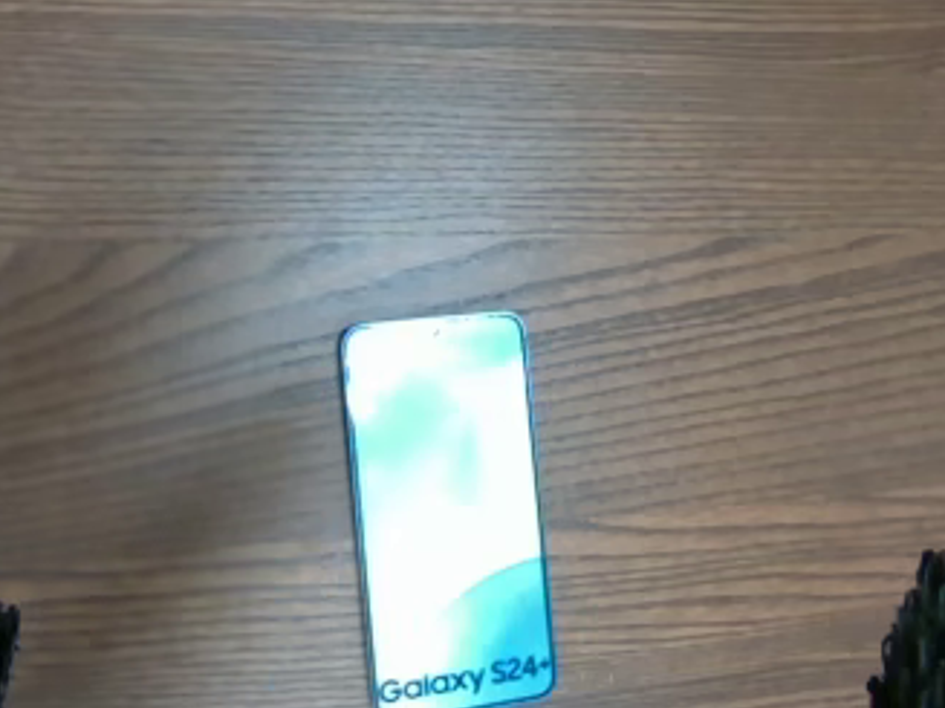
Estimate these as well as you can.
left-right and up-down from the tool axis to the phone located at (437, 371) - 0.4 inches left and 4.9 inches down
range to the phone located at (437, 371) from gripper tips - 11.1 inches
